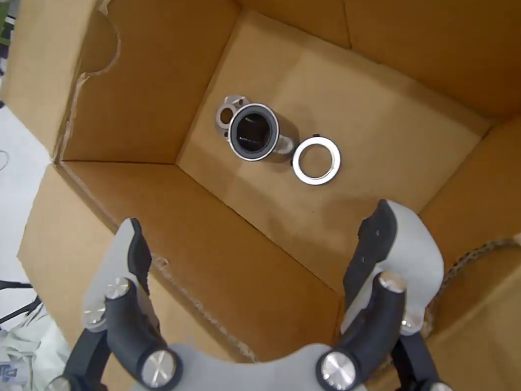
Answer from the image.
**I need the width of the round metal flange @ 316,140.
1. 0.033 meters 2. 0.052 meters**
2. 0.052 meters

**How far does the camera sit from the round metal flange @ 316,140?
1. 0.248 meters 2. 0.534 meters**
1. 0.248 meters

